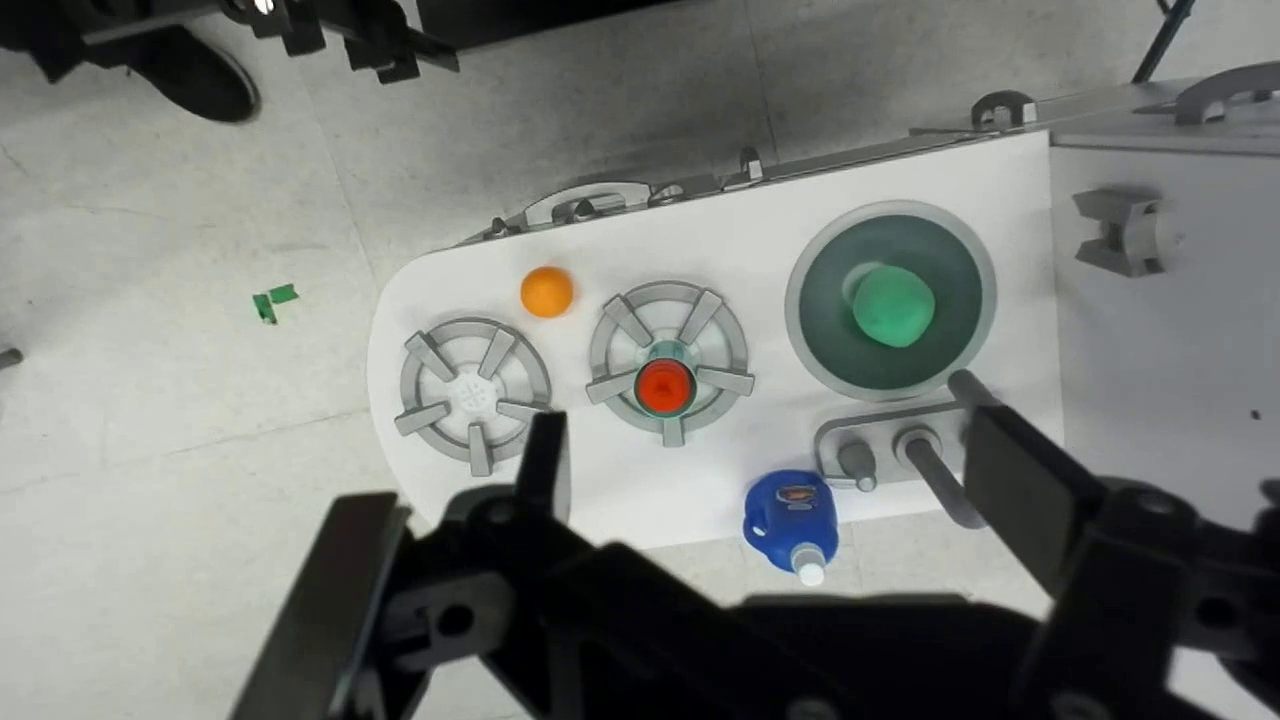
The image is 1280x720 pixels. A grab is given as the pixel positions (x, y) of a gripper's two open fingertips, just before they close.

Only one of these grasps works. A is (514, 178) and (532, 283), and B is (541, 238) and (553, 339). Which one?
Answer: B

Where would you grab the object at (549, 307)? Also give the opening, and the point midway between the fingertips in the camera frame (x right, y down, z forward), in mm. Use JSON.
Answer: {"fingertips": [[524, 261], [576, 316]], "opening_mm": 62, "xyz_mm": [-73, -59, 604]}

